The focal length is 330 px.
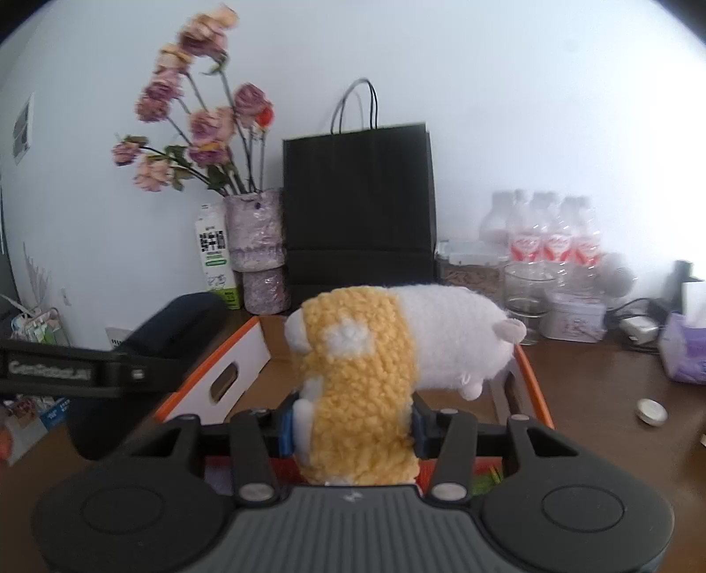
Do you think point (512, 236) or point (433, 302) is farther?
point (512, 236)

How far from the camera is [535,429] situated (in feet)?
0.26

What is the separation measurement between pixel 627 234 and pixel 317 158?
0.60 meters

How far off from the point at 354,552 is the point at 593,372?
0.46 meters

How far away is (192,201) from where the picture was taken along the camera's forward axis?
0.72 meters

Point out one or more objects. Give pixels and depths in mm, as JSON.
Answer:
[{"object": "plush toy", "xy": [380, 353], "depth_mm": 125}]

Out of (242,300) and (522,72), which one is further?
(242,300)

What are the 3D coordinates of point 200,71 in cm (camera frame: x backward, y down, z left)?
(-55.2, -58.9, 36.6)

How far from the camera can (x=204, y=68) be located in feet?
1.79

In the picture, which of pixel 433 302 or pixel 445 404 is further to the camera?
pixel 445 404

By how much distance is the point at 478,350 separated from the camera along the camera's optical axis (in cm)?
13.6

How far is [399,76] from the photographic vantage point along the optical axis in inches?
18.76

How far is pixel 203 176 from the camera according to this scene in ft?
1.79

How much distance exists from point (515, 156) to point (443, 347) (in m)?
0.52

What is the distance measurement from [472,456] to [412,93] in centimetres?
61.1

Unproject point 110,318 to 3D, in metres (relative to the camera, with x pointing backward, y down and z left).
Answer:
(-1.033, 0.002, 0.952)

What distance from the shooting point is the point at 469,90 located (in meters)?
0.45

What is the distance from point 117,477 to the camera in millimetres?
50
